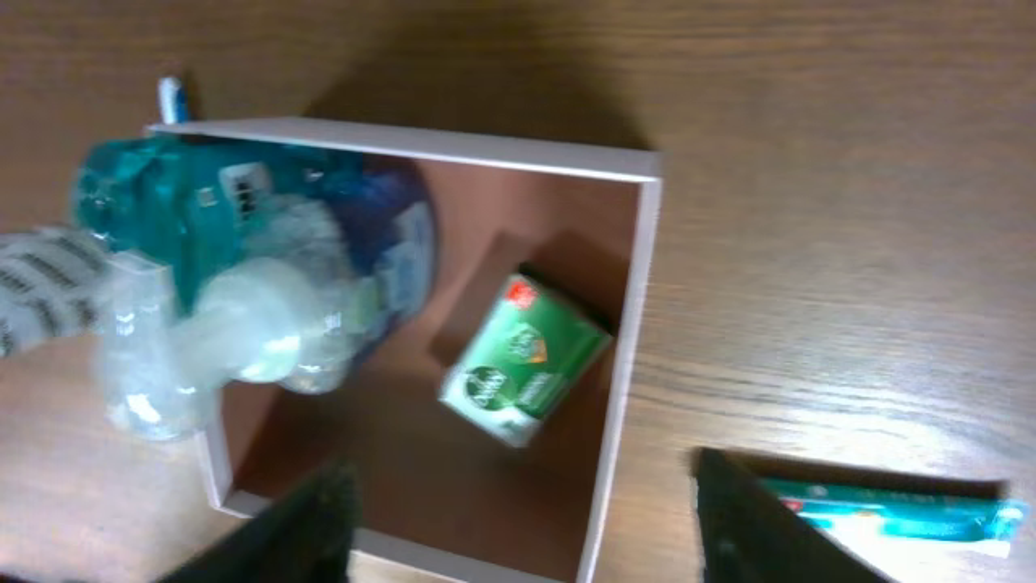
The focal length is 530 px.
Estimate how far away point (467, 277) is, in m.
0.289
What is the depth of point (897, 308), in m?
0.239
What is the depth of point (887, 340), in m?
0.244
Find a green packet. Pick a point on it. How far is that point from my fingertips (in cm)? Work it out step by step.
Where the fingertips would meet: at (512, 482), depth: about 9.5 cm
Green packet: at (538, 342), depth: about 26.1 cm
Forward = object depth - fingertip depth = 26.1 - 9.5 = 16.6 cm
Right of the fingertips: about 1.3 cm
Down from the fingertips: about -0.9 cm
Distance = sqrt(forward^2 + right^2 + down^2) = sqrt(16.6^2 + 1.3^2 + (-0.9)^2) = 16.7 cm
